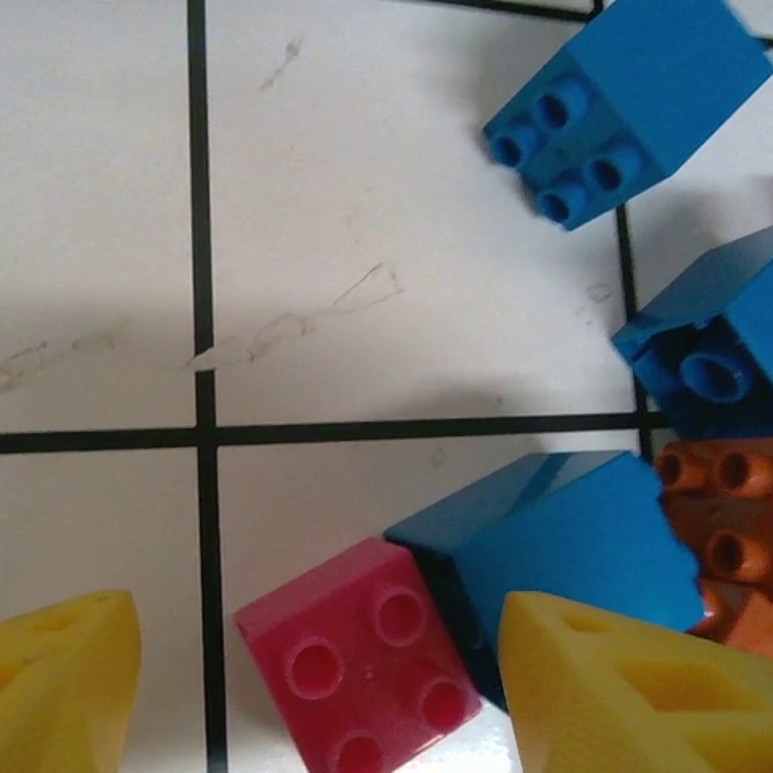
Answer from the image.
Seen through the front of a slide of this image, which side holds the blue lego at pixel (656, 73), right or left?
right

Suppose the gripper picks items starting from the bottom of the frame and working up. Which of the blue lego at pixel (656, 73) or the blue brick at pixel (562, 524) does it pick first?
the blue brick

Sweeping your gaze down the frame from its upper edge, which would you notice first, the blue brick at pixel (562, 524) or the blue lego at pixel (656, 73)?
the blue lego

